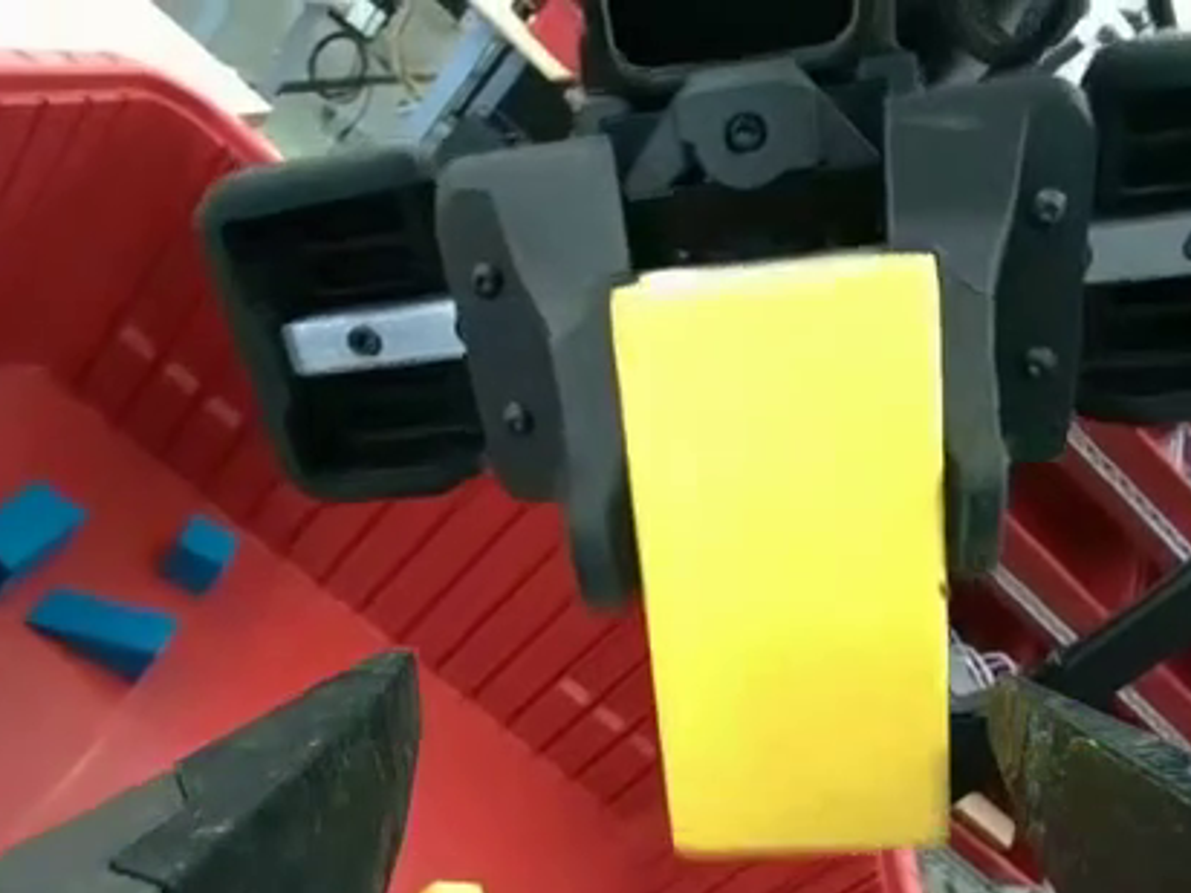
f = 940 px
If I tell you to grab whichever is farther right in the image, which do you take, the yellow block seen at <773, 351> or the blue cube seen at <203, 550>?
A) the yellow block
B) the blue cube
A) the yellow block
If the blue cube seen at <203, 550> started tipping sideways toward the yellow block seen at <773, 351>, which side of the blue cube seen at <203, 550>, left or right as the camera sees it, would need a brace?
A) right
B) left
A) right
